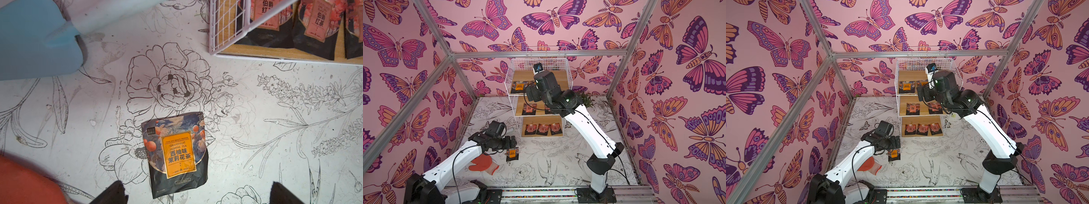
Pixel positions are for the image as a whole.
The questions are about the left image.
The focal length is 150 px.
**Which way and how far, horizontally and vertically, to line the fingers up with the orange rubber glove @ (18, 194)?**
18.2 cm to the left, 5.8 cm down

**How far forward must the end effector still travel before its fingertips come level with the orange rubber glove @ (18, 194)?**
about 3.6 cm

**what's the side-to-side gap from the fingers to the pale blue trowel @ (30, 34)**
16.2 cm to the left

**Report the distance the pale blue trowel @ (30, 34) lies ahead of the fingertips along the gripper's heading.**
about 9.8 cm

